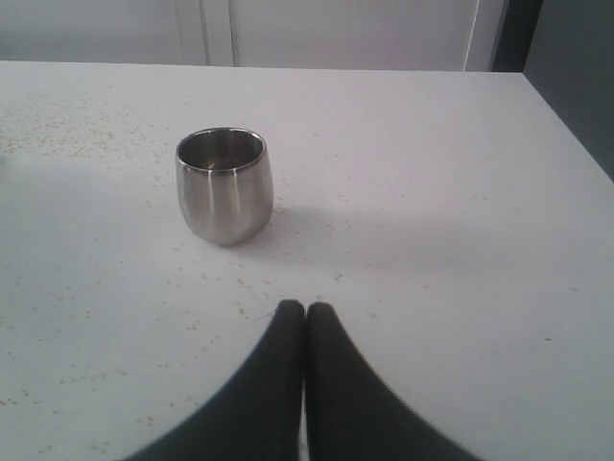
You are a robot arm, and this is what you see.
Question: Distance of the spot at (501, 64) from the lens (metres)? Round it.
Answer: I'd say 0.83 m.

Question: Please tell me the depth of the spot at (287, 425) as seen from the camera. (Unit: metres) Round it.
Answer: About 0.07 m.

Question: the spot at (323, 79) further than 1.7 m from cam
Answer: No

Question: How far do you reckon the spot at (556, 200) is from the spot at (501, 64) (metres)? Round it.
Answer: 0.48 m or so.

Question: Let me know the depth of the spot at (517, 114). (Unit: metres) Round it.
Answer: Roughly 0.58 m.

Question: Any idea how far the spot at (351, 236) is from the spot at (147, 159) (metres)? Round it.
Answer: It comes to 0.24 m.

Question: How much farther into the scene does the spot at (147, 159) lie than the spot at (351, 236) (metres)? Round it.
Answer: 0.10 m more distance.

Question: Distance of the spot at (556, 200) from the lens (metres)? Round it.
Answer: About 0.44 m.

